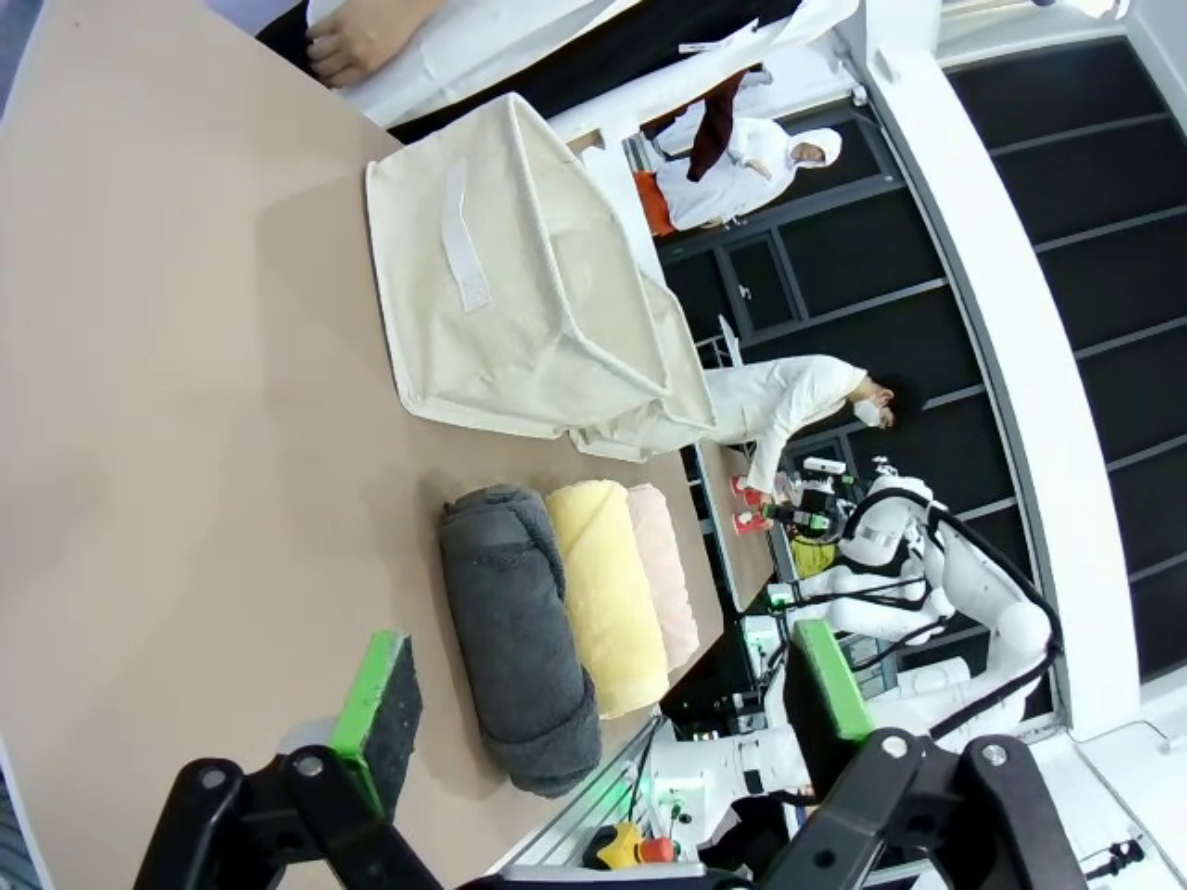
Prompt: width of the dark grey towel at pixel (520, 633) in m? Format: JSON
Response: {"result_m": 0.074}

